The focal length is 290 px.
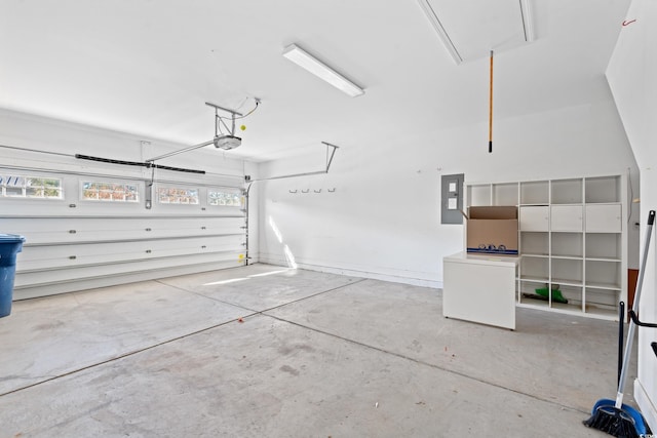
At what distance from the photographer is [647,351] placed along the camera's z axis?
5.83 feet

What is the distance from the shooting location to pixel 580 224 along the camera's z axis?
11.6 ft

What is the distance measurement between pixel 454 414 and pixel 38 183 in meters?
6.20

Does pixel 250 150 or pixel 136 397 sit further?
pixel 250 150

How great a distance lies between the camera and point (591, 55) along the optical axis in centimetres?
273

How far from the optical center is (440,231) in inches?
196

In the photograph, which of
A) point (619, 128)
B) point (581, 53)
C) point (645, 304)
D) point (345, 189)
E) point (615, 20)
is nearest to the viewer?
point (645, 304)

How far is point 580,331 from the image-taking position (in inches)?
122

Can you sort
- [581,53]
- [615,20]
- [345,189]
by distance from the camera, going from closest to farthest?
[615,20] < [581,53] < [345,189]

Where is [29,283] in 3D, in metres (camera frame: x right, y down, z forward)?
(-4.50, 0.97, 4.36)

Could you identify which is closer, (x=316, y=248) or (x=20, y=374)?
(x=20, y=374)

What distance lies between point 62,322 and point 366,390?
365 cm

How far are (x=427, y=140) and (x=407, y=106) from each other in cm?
136

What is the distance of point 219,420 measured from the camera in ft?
5.82

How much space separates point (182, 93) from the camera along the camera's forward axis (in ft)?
11.6

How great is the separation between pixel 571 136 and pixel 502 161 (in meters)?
0.85

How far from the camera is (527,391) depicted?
81.0 inches

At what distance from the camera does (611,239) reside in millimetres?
3717

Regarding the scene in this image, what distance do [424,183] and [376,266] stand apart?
1.84m

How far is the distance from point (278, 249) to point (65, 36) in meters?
5.62

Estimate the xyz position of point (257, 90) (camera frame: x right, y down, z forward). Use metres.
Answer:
(-0.85, -1.53, 3.46)

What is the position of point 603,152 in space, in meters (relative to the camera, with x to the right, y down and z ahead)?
(3.61, -0.88, 3.81)

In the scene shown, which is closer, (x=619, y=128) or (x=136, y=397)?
(x=136, y=397)
